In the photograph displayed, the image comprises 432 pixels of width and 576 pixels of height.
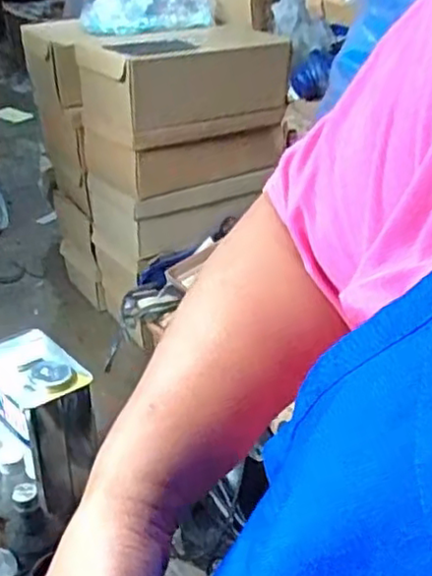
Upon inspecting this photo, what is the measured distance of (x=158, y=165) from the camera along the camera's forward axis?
1149 millimetres

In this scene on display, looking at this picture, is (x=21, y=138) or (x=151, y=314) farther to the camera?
(x=21, y=138)

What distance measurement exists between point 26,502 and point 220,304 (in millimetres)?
504

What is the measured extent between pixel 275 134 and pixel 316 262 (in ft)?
3.149

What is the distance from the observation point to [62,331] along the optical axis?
135.3 centimetres

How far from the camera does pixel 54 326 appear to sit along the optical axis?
53.63 inches

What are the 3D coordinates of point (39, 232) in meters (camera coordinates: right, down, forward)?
(-0.445, -0.128, 1.740)

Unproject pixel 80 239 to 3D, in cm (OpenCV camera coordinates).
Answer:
(-27.6, -8.9, 139.8)

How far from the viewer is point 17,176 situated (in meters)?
2.164

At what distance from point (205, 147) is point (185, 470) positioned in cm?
93.7

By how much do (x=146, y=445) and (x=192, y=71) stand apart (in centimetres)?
93.5

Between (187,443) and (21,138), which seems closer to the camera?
(187,443)

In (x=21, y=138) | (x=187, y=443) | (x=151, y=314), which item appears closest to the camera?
(x=187, y=443)

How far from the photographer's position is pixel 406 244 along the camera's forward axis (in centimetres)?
24.5

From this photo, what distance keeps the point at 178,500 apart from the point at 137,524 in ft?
0.102

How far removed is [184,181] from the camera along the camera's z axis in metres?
1.189

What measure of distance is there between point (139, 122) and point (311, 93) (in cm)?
31.7

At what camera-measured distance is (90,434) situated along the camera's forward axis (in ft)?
3.504

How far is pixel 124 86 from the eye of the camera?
1094mm

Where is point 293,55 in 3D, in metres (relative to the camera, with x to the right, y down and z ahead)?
(0.129, -0.377, 1.243)

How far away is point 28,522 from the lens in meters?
0.733

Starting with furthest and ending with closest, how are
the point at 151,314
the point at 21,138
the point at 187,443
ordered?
the point at 21,138, the point at 151,314, the point at 187,443
